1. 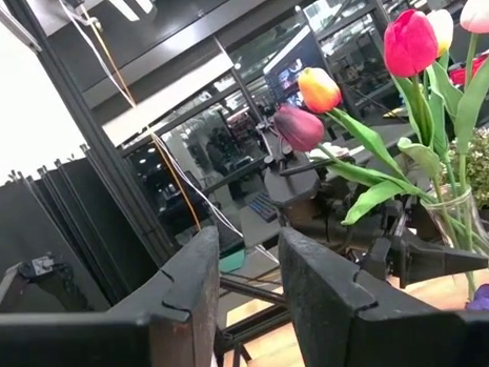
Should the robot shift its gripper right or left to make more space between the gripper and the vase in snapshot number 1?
Left.

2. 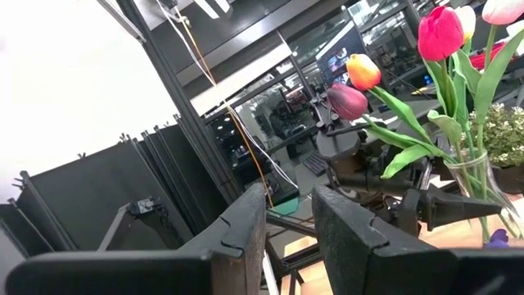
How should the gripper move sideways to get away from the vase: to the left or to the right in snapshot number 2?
Left.

